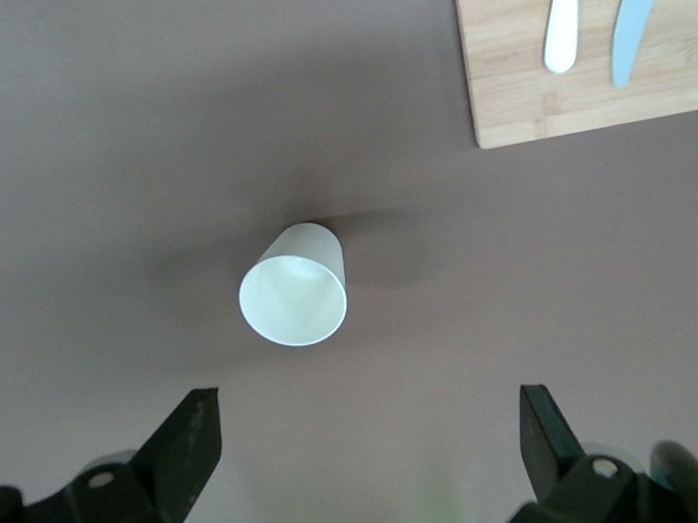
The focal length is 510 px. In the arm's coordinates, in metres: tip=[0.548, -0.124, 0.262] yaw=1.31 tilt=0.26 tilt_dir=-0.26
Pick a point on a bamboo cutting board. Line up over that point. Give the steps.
Bamboo cutting board: at (611, 9)
Where the gripper would land: (386, 163)
Gap right in the image ~ 0.162 m
Gap up in the image ~ 0.116 m
Image right, in the arm's axes = (cos(yaw), sin(yaw)) = (cos(1.31), sin(1.31)) = (0.258, 0.966)
Image up, in the arm's axes = (-sin(yaw), cos(yaw)) = (-0.966, 0.258)
Move = gap right * image right + gap up * image up = 0.162 * (0.258, 0.966) + 0.116 * (-0.966, 0.258) = (-0.070, 0.186) m
Target = tip + move = (0.548, -0.124) + (-0.070, 0.186) = (0.478, 0.062) m
Length of the move = sqrt((-0.070)**2 + 0.186**2) = 0.199 m
Lined up already (within 0.02 m)? 0.199 >= 0.02, so no
